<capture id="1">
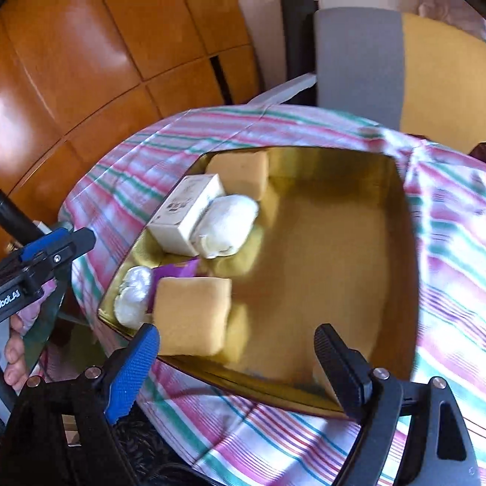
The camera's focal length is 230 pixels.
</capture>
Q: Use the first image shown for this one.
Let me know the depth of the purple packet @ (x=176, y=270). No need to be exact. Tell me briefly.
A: The estimated depth of the purple packet @ (x=176, y=270) from the camera is 22 centimeters.
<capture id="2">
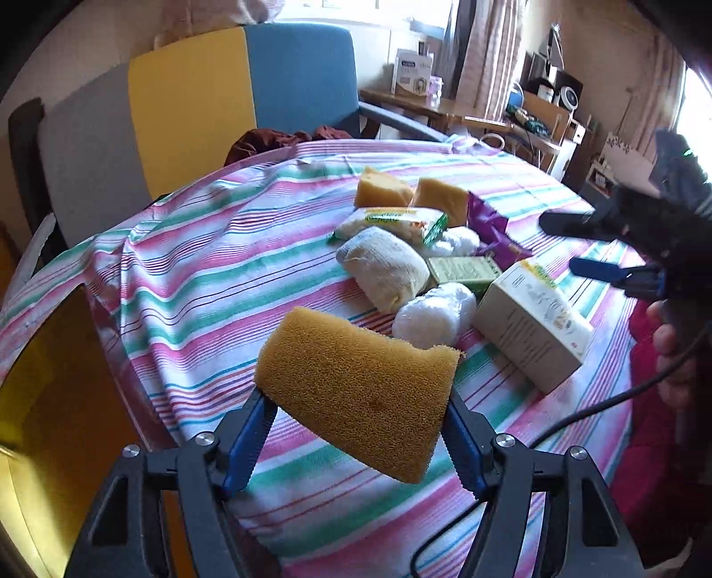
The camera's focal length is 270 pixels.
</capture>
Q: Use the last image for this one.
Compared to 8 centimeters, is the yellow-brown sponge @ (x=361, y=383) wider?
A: No.
